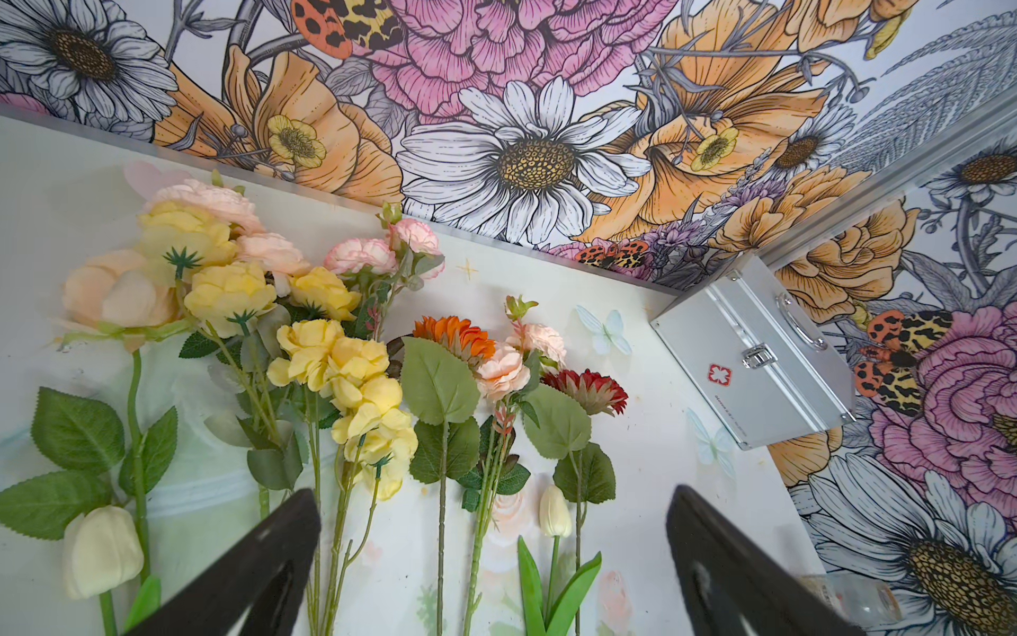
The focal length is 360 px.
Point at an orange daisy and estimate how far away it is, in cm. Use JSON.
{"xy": [457, 336], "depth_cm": 34.4}
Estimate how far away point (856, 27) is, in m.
0.40
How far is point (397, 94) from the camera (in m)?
0.38
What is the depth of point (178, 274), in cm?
25.3
